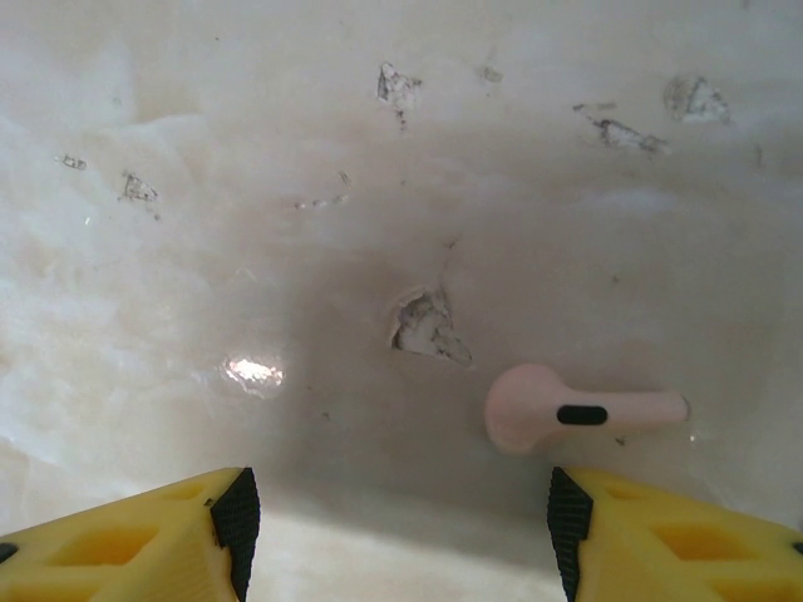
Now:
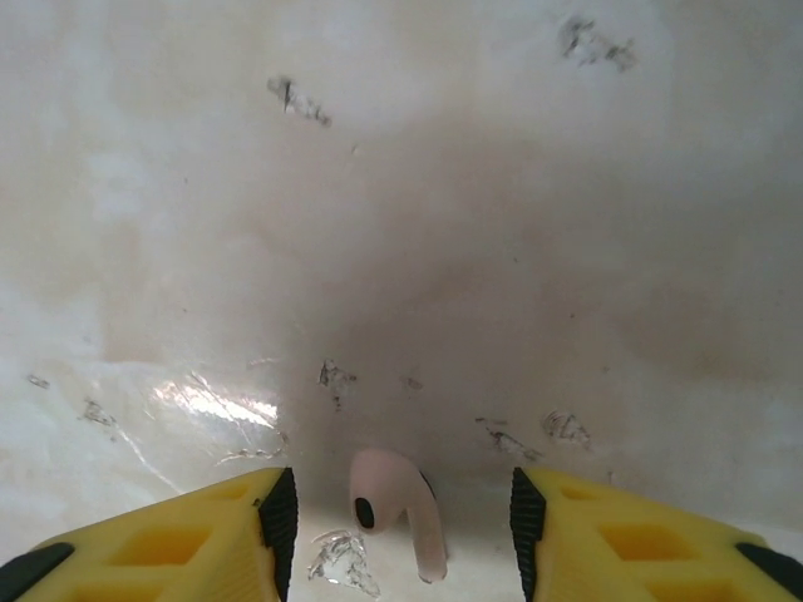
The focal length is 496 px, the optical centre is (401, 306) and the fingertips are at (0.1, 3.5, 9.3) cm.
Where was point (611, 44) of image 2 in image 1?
out of view
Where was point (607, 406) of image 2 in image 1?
[751, 54]
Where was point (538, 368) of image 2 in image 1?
[651, 18]
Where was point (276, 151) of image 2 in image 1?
out of view
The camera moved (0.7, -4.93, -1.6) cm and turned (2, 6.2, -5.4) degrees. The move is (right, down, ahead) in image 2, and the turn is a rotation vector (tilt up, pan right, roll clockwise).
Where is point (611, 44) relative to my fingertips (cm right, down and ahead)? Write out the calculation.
Match in image 1: out of view, so can't triangulate
Estimated depth ≈ 8.4 cm
Right of the camera = (x - centre x) × depth / focal length = (611 - 401) × 8.4 / 496 = 3.6 cm
Down from the camera = (y - centre y) × depth / focal length = (44 - 306) × 8.4 / 496 = -4.4 cm
From the fingertips = (right, down, depth) - fingertips = (3.6, -4.4, 8.4) - (0.1, 3.5, 9.3) = (3.5, -7.9, -0.9) cm
If I closed now, would that point be between the fingertips? no
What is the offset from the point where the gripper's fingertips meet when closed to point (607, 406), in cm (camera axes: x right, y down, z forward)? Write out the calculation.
Match in image 1: (751, 54)
Lens distortion: small
Without the rotation = (751, 54) rotated by (-2, -6.2, 5.4) degrees = (691, 120)
Disparity in y = 120 - 406 = -286 px
Pixels from centre = 120 - 306 = -186 px
Depth = (focal length × move down - pixels from centre × move ahead) / disparity = (496 × (-4.93) - (-186) × (-1.6)) / (-286) = (-2445.28 - 297.6) / (-286) = -2742.88 / (-286) = 9.6 cm
Right of the camera = (x - centre x) × depth / focal length = (607 - 401) × 9.6 / 496 = 4.0 cm
Down from the camera = (y - centre y) × depth / focal length = (406 - 306) × 9.6 / 496 = 1.9 cm
From the fingertips = (right, down, depth) - fingertips = (4.0, 1.9, 9.6) - (0.1, 3.5, 9.3) = (3.9, -1.6, 0.3) cm
If I closed now, would that point be between the fingertips? maybe
